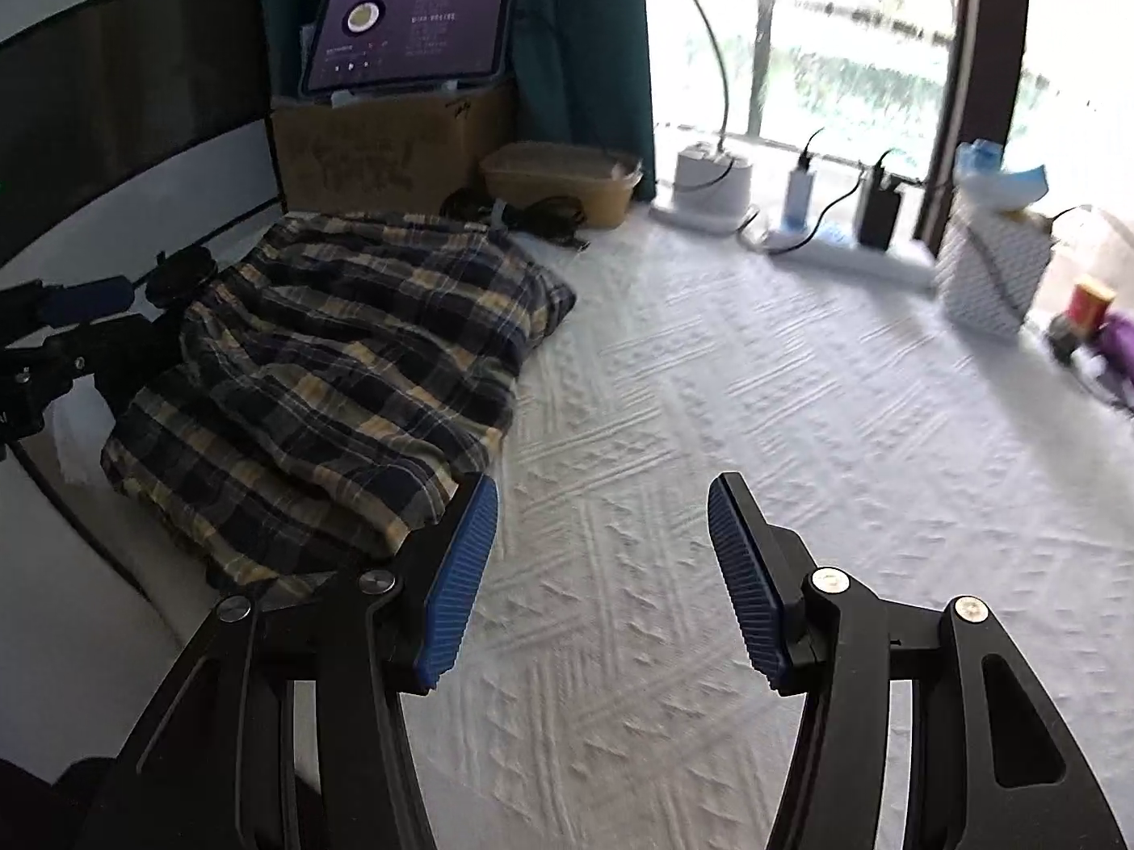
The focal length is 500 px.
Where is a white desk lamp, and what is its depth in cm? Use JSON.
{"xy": [711, 185], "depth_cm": 51.6}
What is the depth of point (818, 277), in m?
0.45
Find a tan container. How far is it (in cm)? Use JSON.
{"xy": [562, 181], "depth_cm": 46.6}
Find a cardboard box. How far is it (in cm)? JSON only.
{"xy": [388, 152], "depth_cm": 46.0}
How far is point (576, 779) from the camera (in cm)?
13.7
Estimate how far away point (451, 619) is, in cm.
7.7
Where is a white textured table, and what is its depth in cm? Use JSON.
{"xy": [728, 452], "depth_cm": 27.3}
